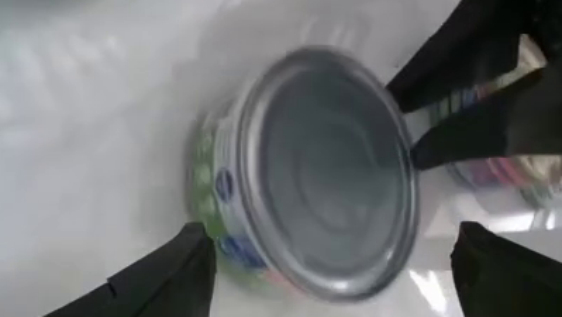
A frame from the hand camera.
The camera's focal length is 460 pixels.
Q: Tell me if the spot at pixel column 540, row 209 is beyond 0.15 m from the camera. Answer in JSON.
A: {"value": true}
Q: Do you think the spot at pixel column 296, row 197 or the spot at pixel column 92, row 307 is closer to the camera? Answer in JSON.
A: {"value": "spot at pixel column 92, row 307"}
Q: How far apart are the spot at pixel column 369, row 24 and the spot at pixel column 296, row 197 in real space, point to point? (Unit: metres) Roughly is fine. Answer in JSON.
A: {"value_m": 0.14}
Q: How far away does the spot at pixel column 369, row 24 sit from the point where this was shot? (Unit: metres) Roughly is fine. Answer in JSON.
A: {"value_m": 0.24}
Q: Depth to the spot at pixel column 166, row 75, please. (Unit: metres) Roughly is fine. Answer in JSON.
A: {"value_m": 0.15}
Q: Could you estimate how far the spot at pixel column 233, row 305 is from the camera? (Unit: metres) Roughly is fine. Answer in JSON.
A: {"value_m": 0.15}
